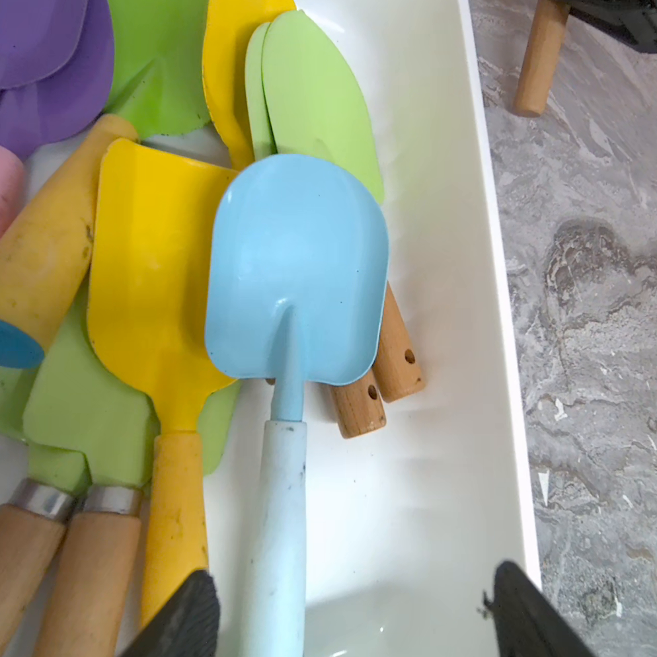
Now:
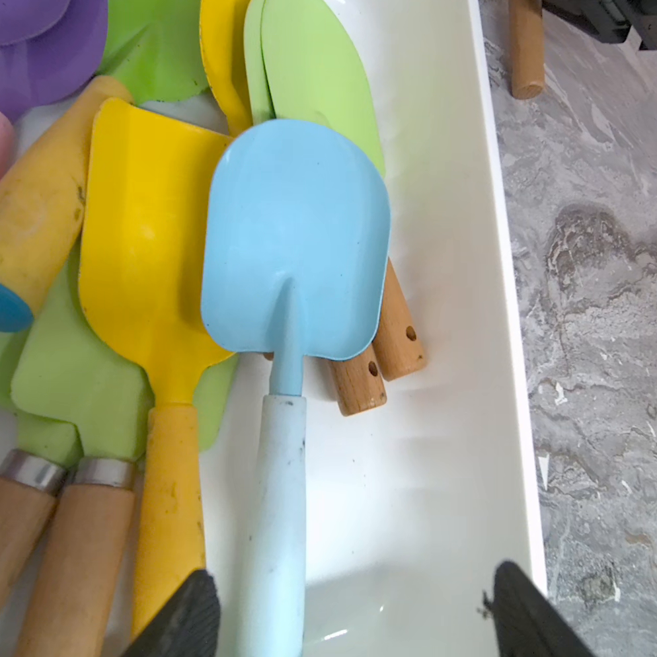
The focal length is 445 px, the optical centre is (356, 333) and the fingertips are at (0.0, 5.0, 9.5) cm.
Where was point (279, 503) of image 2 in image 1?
[279, 527]
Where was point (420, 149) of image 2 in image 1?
[417, 174]
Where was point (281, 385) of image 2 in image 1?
[283, 411]
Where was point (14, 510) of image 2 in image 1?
[25, 539]
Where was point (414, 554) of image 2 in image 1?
[413, 572]
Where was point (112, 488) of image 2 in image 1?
[119, 515]
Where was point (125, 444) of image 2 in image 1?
[132, 471]
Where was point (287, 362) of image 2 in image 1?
[289, 388]
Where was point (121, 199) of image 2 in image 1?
[127, 235]
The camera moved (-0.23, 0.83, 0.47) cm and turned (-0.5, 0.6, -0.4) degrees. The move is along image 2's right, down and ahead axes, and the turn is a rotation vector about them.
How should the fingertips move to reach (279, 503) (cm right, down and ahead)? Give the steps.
Same point in image 1: (279, 527)
Lens distortion: small, but non-square pixels can throw off triangulation
Depth ≈ 15.2 cm
Right of the camera ≈ -2.6 cm
Down from the camera ≈ 5.5 cm
From the fingertips = (right, down, depth) − fingertips = (-2.6, 5.5, 15.2) − (0.0, 5.0, 9.5) = (-2.6, 0.5, 5.7) cm
Between the fingers? no
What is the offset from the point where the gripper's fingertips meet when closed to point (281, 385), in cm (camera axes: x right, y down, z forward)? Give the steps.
Same point in image 1: (283, 411)
Lens distortion: small, but non-square pixels can throw off triangulation
Depth ≈ 16.4 cm
Right of the camera = (x − centre x) × depth / focal length = (281 − 356) × 16.4 / 445 = -2.8 cm
Down from the camera = (y − centre y) × depth / focal length = (385 − 333) × 16.4 / 445 = 1.9 cm
From the fingertips = (right, down, depth) − fingertips = (-2.8, 1.9, 16.4) − (0.0, 5.0, 9.5) = (-2.8, -3.1, 6.9) cm
Between the fingers? no
